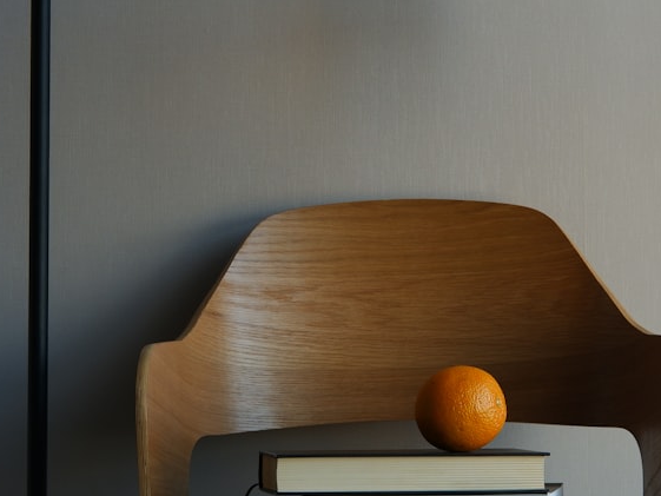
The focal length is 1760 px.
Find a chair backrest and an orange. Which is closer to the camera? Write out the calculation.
Chair backrest: pixel (405, 326), depth ≈ 197.8 cm
Orange: pixel (460, 409), depth ≈ 165.2 cm
Compare the depths: 165.2 < 197.8
Closer: orange
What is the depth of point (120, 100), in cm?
213.2
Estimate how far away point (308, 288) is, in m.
1.978
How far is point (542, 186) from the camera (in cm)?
209.8
